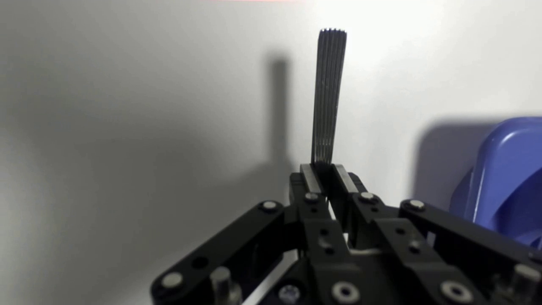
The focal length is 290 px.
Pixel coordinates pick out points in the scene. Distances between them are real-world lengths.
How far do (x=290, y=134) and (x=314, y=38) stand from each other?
6.3cm

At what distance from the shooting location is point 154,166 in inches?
7.90

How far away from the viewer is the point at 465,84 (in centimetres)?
19.8

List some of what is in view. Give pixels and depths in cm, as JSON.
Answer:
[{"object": "utensil", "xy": [328, 92], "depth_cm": 14.8}]

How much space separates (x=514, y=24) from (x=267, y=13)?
0.16m

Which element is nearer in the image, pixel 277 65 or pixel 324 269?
pixel 324 269

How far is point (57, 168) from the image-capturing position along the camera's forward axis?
197 millimetres

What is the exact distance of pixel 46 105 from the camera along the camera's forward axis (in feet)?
0.61

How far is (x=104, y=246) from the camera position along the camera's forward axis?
0.707 ft

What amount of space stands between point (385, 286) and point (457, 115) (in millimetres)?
172

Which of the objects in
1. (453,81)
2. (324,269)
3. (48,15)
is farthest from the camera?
(453,81)

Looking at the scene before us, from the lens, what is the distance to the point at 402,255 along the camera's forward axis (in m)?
0.08

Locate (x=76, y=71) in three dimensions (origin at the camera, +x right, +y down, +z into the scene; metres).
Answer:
(-0.119, -0.050, 0.180)

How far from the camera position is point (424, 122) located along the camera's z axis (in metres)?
0.20

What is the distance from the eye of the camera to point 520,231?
0.22m

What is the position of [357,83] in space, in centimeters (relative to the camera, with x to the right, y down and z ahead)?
(6.1, -4.6, 19.3)

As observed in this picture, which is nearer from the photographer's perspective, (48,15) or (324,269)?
(324,269)

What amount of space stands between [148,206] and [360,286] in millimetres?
174
